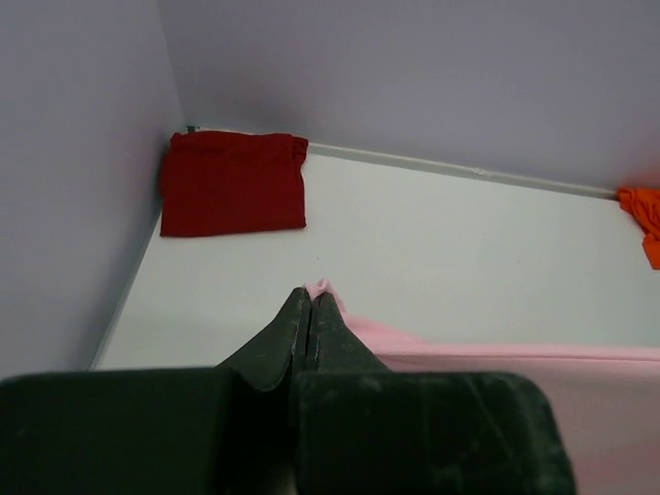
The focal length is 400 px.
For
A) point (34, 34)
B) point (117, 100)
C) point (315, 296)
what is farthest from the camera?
point (117, 100)

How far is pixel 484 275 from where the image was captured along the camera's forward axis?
0.704m

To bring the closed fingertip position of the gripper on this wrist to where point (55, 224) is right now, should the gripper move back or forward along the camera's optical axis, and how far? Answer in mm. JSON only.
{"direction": "forward", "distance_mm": 314}

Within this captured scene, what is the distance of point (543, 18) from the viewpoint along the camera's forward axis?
59.2 centimetres

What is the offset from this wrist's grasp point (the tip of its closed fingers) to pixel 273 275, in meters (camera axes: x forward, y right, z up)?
(0.506, -0.090, -0.020)

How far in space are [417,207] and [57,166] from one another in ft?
1.865

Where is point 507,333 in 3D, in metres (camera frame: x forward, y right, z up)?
(0.648, 0.282, -0.129)

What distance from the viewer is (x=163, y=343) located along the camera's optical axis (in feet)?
1.892

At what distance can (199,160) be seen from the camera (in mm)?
719

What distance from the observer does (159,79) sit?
2.227 feet

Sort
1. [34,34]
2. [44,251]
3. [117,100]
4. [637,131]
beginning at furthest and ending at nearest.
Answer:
[637,131]
[117,100]
[44,251]
[34,34]

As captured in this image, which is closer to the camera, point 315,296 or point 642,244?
point 315,296

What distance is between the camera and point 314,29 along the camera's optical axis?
2.102 feet

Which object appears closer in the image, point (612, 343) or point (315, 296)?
point (315, 296)

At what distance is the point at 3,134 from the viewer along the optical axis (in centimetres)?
37.1

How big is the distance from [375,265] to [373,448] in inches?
26.04

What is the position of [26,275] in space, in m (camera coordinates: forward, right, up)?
(0.428, -0.329, -0.024)

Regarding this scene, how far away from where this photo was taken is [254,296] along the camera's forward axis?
24.90 inches

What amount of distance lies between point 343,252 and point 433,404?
664 millimetres

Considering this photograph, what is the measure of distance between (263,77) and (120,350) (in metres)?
0.511

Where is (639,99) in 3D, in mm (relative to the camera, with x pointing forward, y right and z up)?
(685, 527, 264)

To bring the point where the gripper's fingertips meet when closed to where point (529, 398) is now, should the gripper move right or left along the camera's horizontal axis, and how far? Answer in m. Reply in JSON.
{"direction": "right", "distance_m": 0.022}

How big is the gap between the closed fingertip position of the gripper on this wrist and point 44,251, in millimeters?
441

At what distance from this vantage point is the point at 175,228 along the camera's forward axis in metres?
0.668

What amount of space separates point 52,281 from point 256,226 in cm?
30.5

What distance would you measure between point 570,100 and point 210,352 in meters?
0.730

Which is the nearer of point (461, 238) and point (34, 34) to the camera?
point (34, 34)
